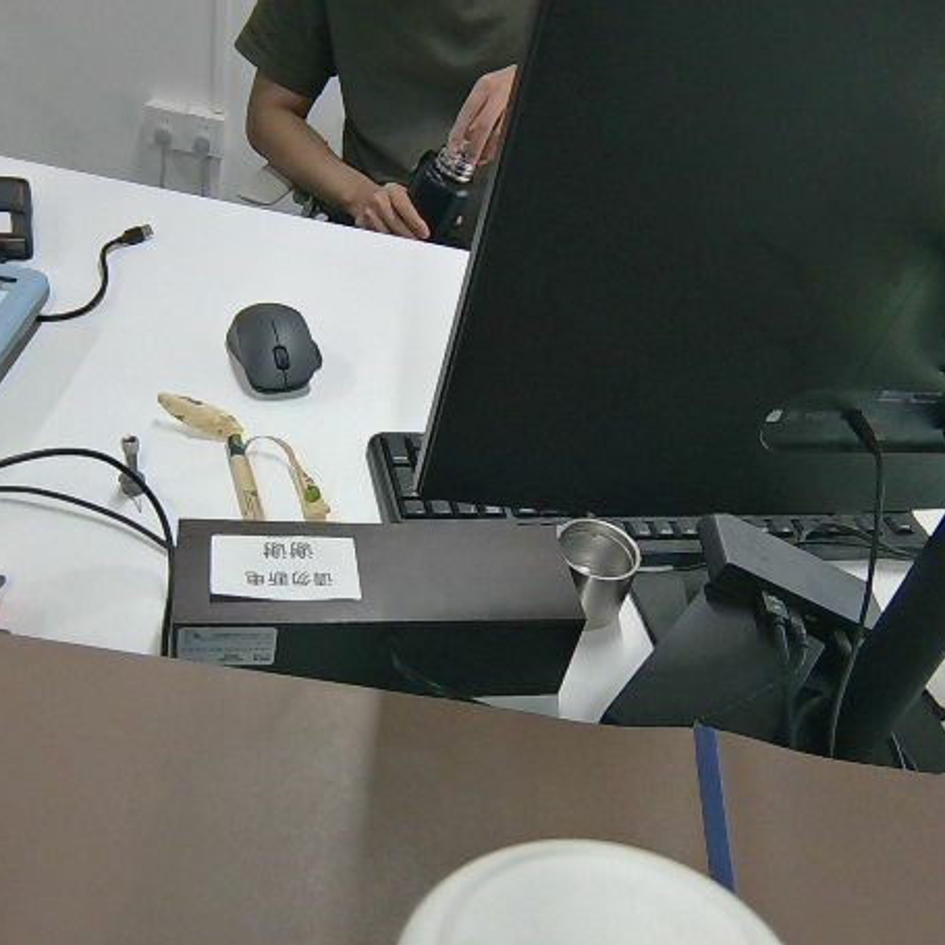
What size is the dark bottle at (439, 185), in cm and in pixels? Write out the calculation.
True size: about 9.5 cm
Opposite edges: (430, 226), (448, 151)
Apparent size = sqrt((448 - 430)^2 + (226 - 151)^2) = 77 px
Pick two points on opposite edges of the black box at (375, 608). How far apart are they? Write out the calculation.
True size: about 22.3 cm
Opposite edges: (173, 607), (580, 610)
Apparent size = sqrt((580 - 173)^2 + (610 - 607)^2) = 407 px
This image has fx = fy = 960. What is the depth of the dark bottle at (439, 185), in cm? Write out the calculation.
Distance from the camera = focal length * true size / apparent size = 960 * 9.5 / 77 = 118.4 cm
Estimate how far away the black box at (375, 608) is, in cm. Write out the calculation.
Distance from the camera = focal length * true size / apparent size = 960 * 22.3 / 407 = 52.6 cm
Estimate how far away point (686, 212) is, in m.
0.401
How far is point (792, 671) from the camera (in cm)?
58.2
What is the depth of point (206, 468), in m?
0.683
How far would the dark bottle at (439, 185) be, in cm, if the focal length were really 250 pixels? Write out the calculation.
Distance from the camera = focal length * true size / apparent size = 250 * 9.5 / 77 = 30.8 cm
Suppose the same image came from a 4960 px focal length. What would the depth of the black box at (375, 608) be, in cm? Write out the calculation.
Distance from the camera = focal length * true size / apparent size = 4960 * 22.3 / 407 = 271.8 cm
